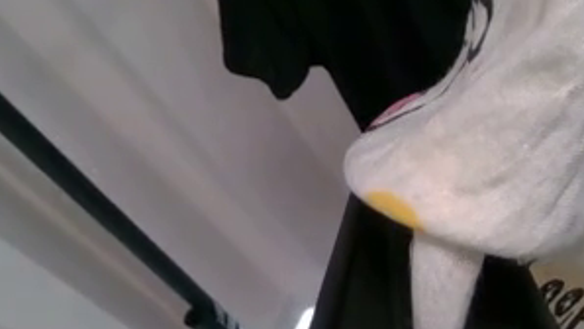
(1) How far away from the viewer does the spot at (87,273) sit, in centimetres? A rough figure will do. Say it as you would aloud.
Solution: one hundred ten centimetres
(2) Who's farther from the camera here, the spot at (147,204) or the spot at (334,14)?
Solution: the spot at (147,204)
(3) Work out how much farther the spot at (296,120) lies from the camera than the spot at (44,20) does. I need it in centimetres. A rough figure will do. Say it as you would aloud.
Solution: twenty-seven centimetres
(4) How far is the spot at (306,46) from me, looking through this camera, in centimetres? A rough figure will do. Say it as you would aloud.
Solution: seventy-six centimetres
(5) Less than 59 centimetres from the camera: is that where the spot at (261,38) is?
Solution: nope
